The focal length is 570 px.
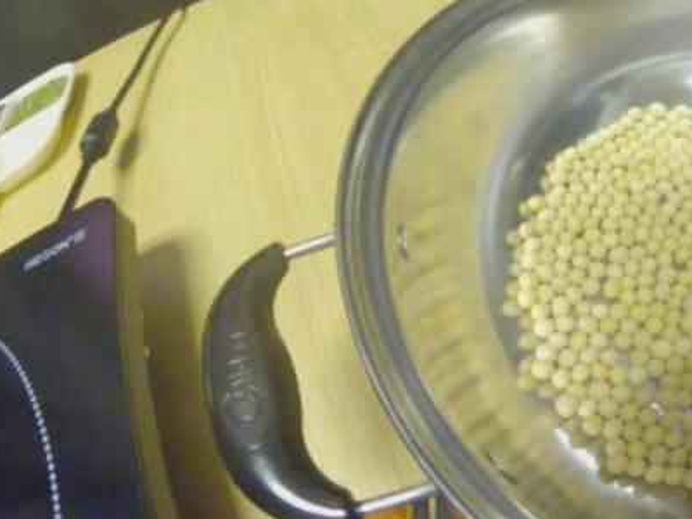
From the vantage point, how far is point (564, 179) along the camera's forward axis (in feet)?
0.668

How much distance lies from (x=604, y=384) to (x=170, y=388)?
163mm

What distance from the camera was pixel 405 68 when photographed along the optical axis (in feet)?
0.555

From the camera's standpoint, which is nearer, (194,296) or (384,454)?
(384,454)

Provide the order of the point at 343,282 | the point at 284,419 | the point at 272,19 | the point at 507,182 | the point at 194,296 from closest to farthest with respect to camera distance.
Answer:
the point at 284,419
the point at 343,282
the point at 507,182
the point at 194,296
the point at 272,19

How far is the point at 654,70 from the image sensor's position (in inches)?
7.94

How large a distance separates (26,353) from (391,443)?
136 millimetres

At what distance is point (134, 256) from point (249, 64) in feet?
0.652

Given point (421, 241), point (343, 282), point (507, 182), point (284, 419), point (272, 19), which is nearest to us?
point (284, 419)

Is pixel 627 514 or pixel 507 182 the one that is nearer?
pixel 627 514

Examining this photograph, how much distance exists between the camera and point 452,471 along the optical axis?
10.3 cm

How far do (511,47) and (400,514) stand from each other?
0.181 metres

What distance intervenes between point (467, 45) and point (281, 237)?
4.67 inches

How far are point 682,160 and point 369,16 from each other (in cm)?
23.7

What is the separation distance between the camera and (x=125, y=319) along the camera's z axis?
0.175 m

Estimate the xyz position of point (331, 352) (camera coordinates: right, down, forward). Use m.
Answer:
(-0.006, 0.038, 0.201)

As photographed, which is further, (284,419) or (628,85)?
(628,85)

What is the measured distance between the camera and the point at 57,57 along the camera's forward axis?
0.447 m

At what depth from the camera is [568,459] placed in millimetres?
148

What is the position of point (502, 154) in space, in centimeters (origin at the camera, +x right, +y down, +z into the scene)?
(5.8, -4.5, 20.0)

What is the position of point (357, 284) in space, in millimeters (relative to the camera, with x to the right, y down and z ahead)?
(3, 7, 131)

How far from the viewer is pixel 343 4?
36.2cm

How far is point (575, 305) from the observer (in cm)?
17.7
